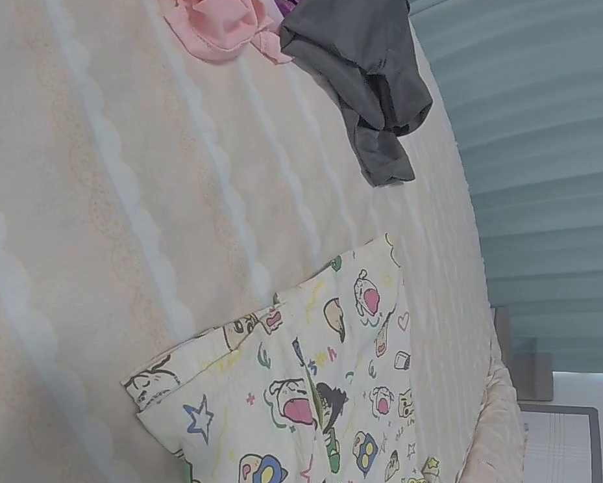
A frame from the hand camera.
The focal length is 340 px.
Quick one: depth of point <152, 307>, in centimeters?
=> About 17 centimeters from the camera.
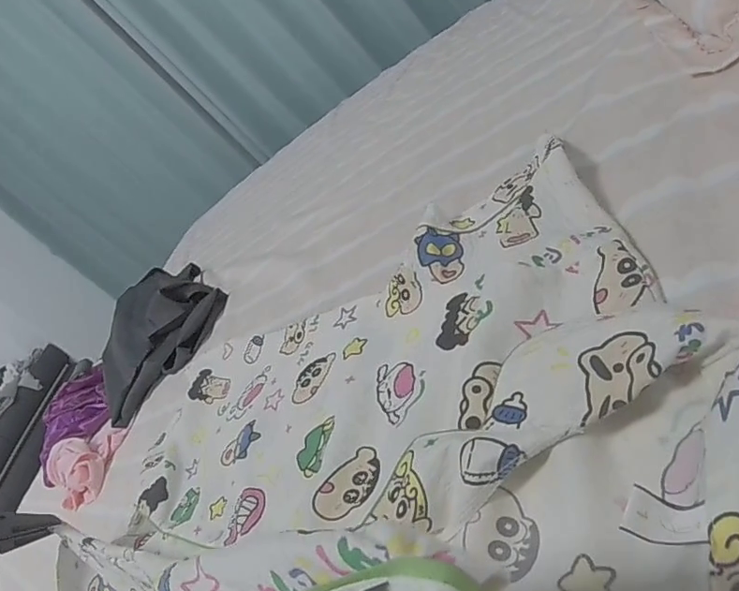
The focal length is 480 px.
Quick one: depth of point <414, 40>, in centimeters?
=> About 147 centimeters from the camera.
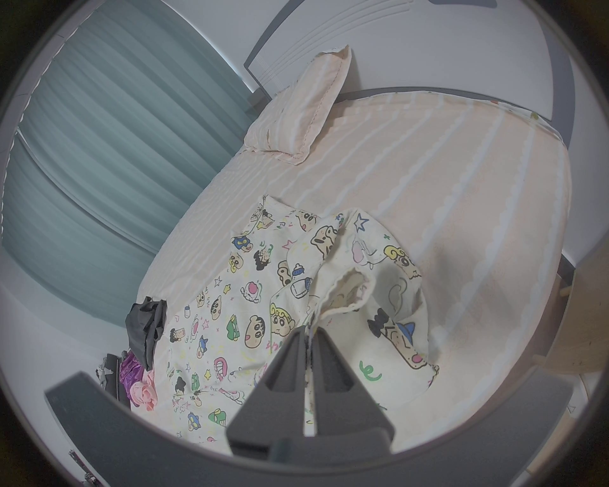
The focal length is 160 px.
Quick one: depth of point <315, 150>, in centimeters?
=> About 42 centimeters from the camera.
